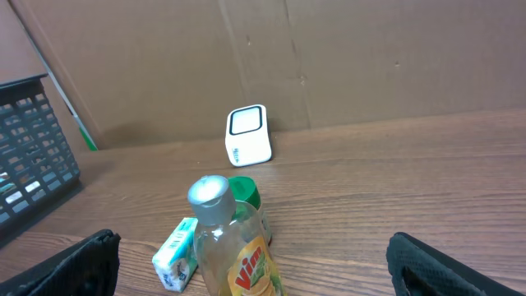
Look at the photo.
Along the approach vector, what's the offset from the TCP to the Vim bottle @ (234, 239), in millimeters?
74mm.

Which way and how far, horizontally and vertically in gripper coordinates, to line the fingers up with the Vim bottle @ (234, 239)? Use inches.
Left 0.7in / down 2.7in.

